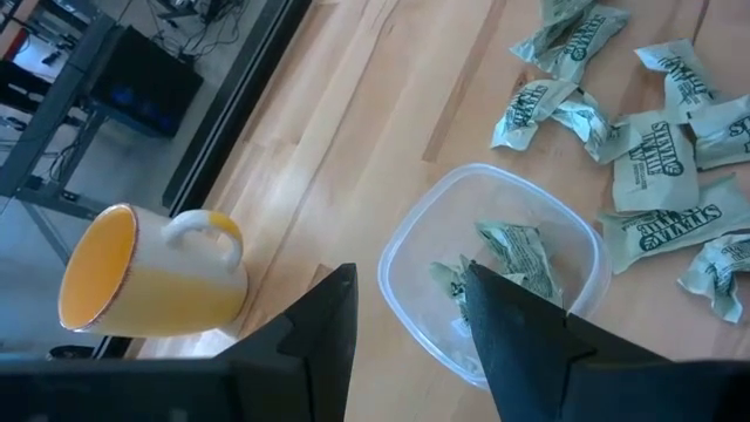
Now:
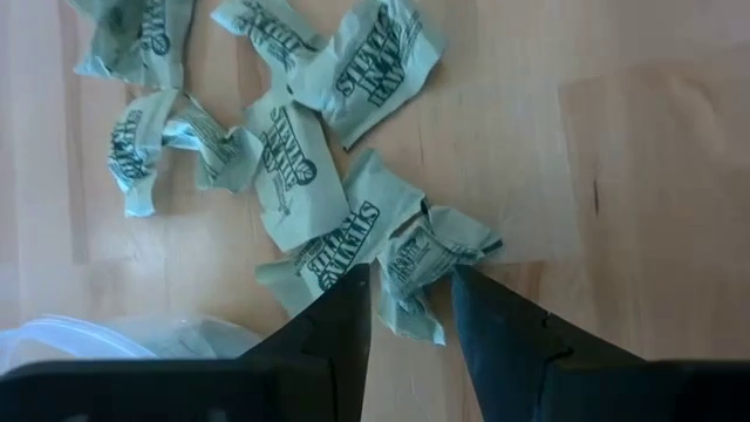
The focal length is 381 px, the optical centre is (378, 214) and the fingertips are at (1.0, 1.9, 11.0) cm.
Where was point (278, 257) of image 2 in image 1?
[612, 212]
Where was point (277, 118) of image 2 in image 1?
[658, 129]
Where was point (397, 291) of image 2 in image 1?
[726, 265]
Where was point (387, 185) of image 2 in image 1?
[735, 202]
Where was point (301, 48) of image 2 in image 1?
[706, 93]
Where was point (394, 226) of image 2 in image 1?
[728, 229]
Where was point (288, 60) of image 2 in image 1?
[691, 97]
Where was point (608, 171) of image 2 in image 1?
out of view
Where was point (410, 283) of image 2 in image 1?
[740, 264]
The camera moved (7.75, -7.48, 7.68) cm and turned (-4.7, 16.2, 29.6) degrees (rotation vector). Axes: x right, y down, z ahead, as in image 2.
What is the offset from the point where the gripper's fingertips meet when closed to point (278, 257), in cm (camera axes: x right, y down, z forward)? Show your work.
Match in image 1: (612, 212)
Lens distortion: small
With the camera's turn undone = (612, 212) rotated by (4.7, -16.2, -29.6) degrees = (454, 105)
Disparity in x = 454 − 278 = 176 px
Pixels from centre = 454 − 378 = 76 px
Depth = (focal length × move right − pixels from centre × move ahead) / disparity = (381 × 7.75 − 76 × 7.68) / 176 = (2952.75 − 583.68) / 176 = 2369.07 / 176 = 13.5 cm
Right of the camera = (x − centre x) × depth / focal length = (278 − 378) × 13.5 / 381 = -3.5 cm
Down from the camera = (y − centre y) × depth / focal length = (257 − 214) × 13.5 / 381 = 1.5 cm
Offset = (right, down, depth) − fingertips = (-3.5, 1.5, 13.5) − (1.0, 1.9, 11.0) = (-4.5, -0.4, 2.5) cm
Between the fingers? no
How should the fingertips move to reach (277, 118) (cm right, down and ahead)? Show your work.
Match in image 1: (658, 129)
Lens distortion: small
With the camera's turn undone = (658, 129) rotated by (4.7, -16.2, -29.6) degrees = (453, 19)
Disparity in x = 453 − 277 = 176 px
Pixels from centre = 453 − 378 = 75 px
Depth = (focal length × move right − pixels from centre × move ahead) / disparity = (381 × 7.75 − 75 × 7.68) / 176 = (2952.75 − 576) / 176 = 2376.75 / 176 = 13.5 cm
Right of the camera = (x − centre x) × depth / focal length = (277 − 378) × 13.5 / 381 = -3.6 cm
Down from the camera = (y − centre y) × depth / focal length = (118 − 214) × 13.5 / 381 = -3.4 cm
Offset = (right, down, depth) − fingertips = (-3.6, -3.4, 13.5) − (1.0, 1.9, 11.0) = (-4.6, -5.3, 2.5) cm
Between the fingers? no
